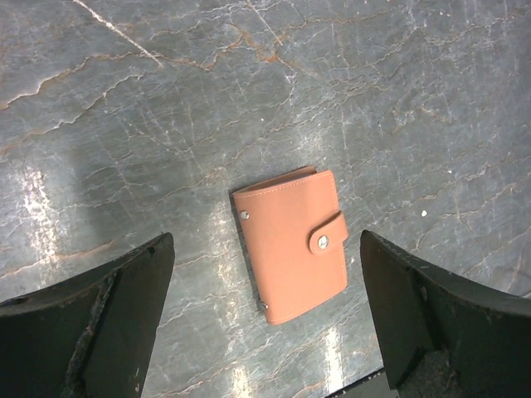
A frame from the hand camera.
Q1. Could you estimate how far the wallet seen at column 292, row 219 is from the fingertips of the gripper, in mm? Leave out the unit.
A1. 93

